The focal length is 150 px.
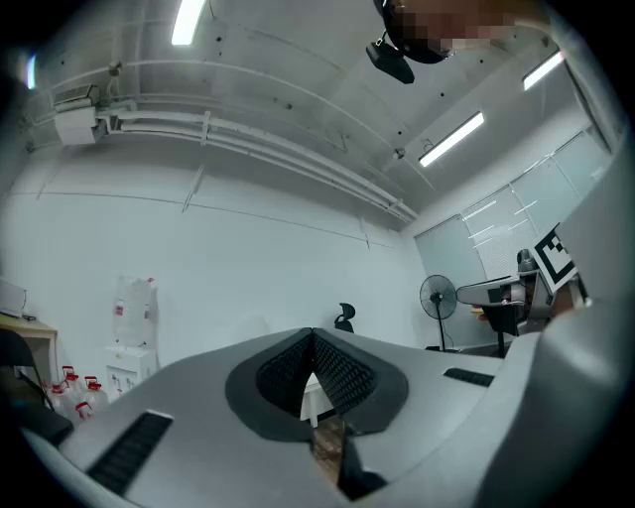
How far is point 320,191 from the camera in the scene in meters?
2.429

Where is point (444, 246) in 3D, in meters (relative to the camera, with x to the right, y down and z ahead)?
(2.594, -0.132, 2.503)

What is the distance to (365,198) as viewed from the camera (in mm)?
2369

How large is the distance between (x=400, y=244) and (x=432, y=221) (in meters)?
0.884

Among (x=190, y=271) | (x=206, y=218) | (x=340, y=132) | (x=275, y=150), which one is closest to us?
(x=190, y=271)

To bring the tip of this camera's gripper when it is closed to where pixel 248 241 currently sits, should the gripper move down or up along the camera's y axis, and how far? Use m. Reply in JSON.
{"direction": "up", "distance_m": 0.169}

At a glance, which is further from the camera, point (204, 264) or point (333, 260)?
point (333, 260)

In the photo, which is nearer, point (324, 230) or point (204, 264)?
point (204, 264)

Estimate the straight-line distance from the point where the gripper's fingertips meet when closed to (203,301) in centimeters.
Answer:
133.2

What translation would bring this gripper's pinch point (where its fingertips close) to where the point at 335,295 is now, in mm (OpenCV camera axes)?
(209, 440, 1594)

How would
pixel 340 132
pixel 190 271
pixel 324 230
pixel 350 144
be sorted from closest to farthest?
pixel 190 271
pixel 324 230
pixel 340 132
pixel 350 144

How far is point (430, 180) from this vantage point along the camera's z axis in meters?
2.904

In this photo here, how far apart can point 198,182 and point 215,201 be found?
40.1cm

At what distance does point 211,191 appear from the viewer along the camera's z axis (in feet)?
4.665

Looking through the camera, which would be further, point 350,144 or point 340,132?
point 350,144

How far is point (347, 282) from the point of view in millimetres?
1883

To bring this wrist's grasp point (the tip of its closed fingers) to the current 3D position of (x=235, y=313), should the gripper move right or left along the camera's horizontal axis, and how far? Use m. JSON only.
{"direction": "left", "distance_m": 0.686}

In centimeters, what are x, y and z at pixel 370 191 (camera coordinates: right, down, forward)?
(88.4, -101.6, 230.7)

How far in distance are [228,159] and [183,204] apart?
979mm

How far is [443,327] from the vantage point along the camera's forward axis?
2.209 m

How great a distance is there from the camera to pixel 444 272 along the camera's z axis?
2442mm

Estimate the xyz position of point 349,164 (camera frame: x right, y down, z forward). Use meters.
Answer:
(0.637, -1.750, 2.656)

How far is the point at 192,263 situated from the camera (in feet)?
3.495

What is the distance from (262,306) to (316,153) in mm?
1774

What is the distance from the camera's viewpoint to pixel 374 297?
204.7cm

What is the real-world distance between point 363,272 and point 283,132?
8.066ft

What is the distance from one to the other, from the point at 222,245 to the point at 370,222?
8.519ft
